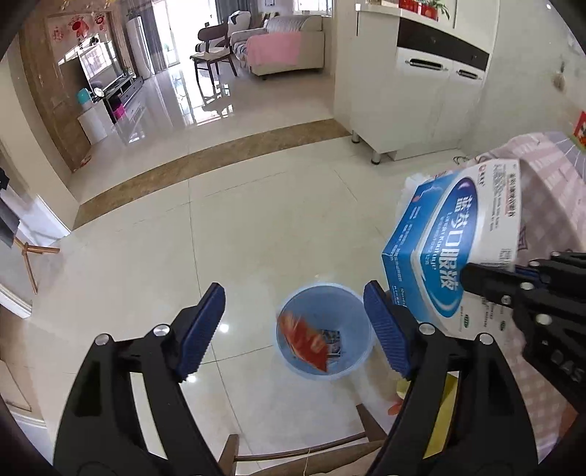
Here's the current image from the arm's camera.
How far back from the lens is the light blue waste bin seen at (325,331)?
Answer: 62.6 cm
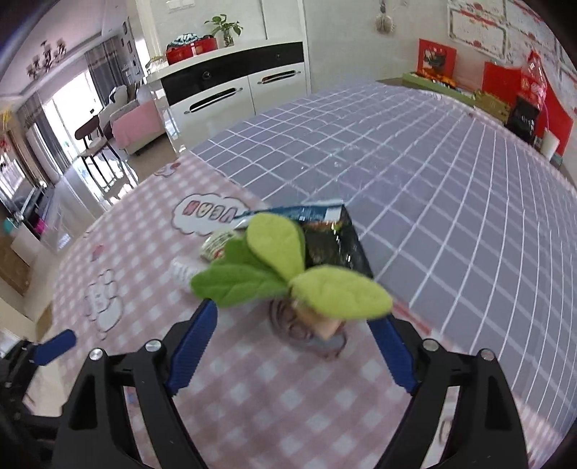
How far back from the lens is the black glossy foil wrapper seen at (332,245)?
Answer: 14.6 cm
